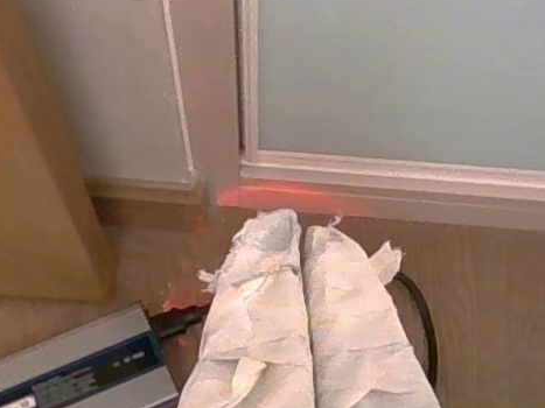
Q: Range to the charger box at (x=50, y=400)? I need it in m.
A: 0.641 m
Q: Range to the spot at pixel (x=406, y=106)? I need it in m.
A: 0.671 m
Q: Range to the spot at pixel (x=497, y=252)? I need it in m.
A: 0.778 m
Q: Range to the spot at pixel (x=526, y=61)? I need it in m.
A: 0.613 m
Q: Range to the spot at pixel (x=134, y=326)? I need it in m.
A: 0.679 m
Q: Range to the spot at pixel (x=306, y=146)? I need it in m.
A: 0.739 m
